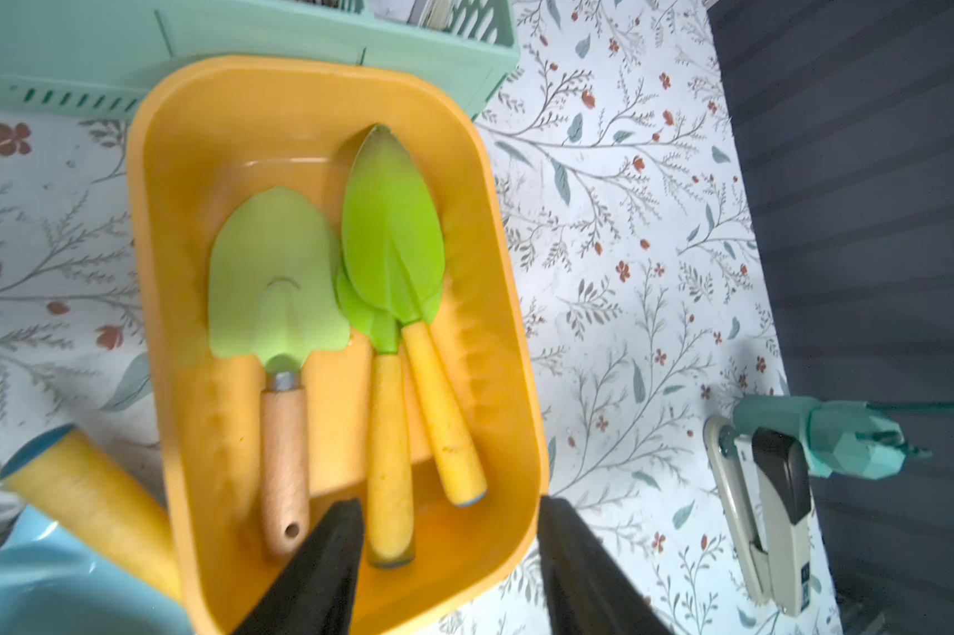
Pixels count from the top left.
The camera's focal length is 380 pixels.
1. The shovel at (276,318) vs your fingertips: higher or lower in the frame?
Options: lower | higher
higher
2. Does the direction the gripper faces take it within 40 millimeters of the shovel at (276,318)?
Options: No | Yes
No
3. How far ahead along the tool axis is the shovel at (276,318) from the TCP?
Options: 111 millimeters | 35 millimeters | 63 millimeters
111 millimeters
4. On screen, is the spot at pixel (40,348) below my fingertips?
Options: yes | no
no
